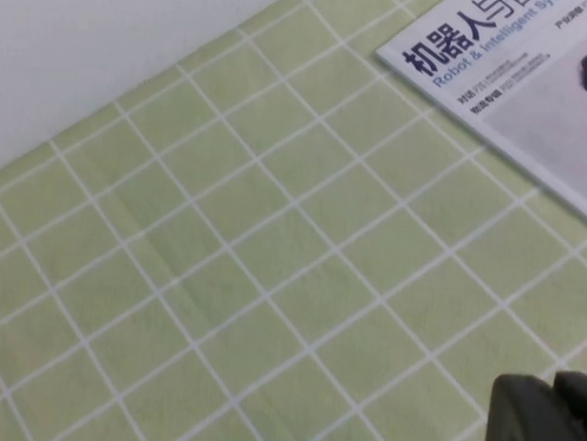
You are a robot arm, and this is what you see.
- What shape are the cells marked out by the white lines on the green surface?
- Square
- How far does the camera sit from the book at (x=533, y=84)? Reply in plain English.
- The range from the camera to the book at (x=533, y=84) is 19.4 in.
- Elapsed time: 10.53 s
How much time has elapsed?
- 10.53 s
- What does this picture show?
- A green surface with a grid of white lines, with part of a magazine with Chinese and English text at the top right, a plain pale area at the top left, and dark gripper tips at the bottom right.
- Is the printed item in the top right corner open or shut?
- Shut, with its cover facing up
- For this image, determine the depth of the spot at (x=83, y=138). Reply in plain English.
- The spot at (x=83, y=138) has a depth from the camera of 20.1 in.
